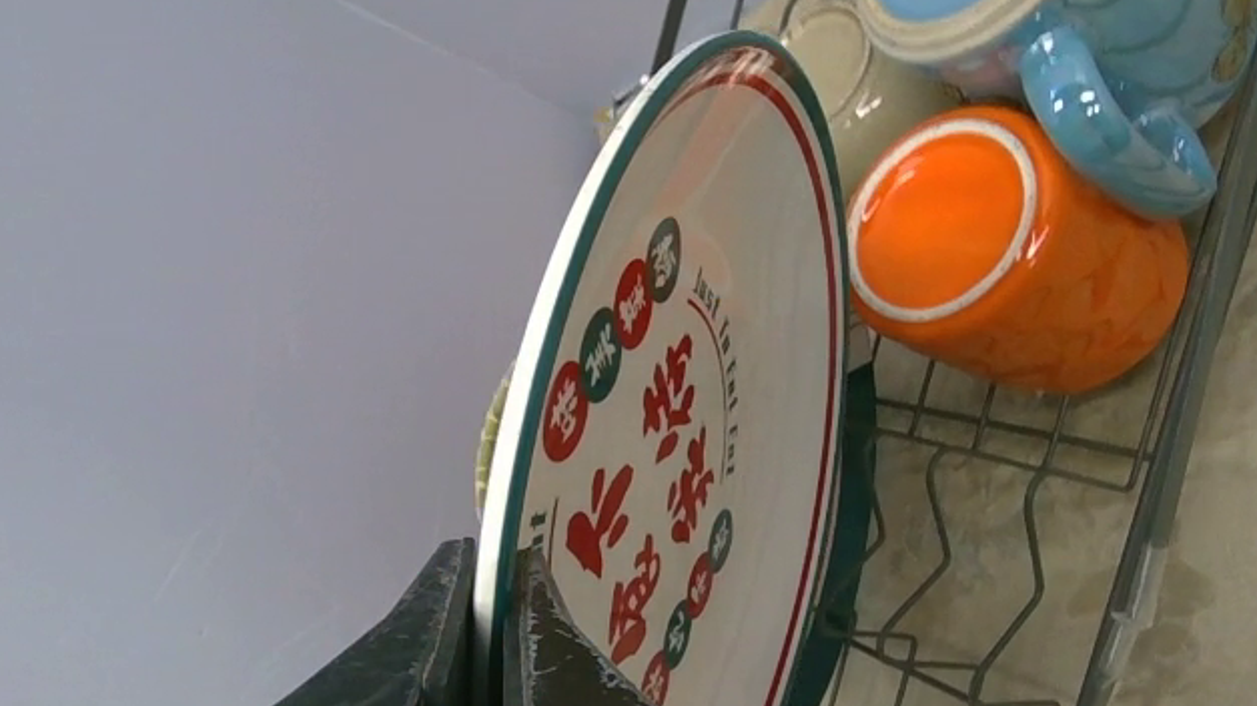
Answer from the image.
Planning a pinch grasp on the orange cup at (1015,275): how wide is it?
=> Maybe 2.8 in.
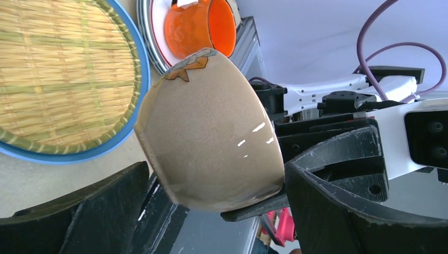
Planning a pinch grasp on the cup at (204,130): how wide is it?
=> Maybe 2.7 in.
